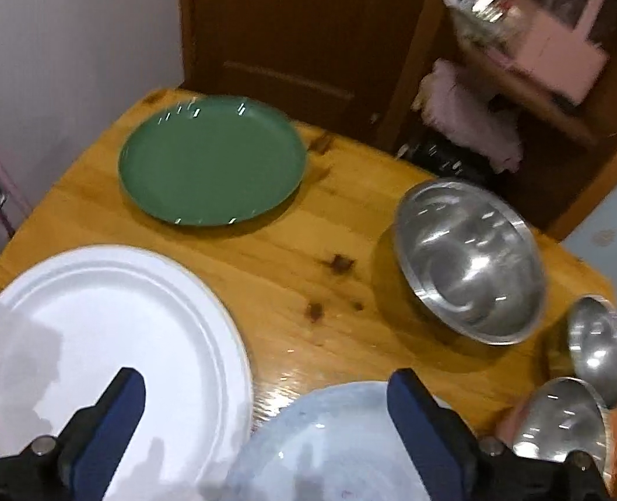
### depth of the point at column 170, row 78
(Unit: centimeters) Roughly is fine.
Approx. 126 centimeters.

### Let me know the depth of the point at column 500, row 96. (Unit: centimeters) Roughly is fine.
Approx. 90 centimeters.

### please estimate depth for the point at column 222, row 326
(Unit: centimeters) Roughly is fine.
Approx. 23 centimeters.

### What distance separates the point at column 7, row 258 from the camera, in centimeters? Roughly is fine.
Approx. 24 centimeters.

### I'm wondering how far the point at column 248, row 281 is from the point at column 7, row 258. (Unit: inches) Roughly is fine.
Approx. 9 inches.

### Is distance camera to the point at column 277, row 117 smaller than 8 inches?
Nope.

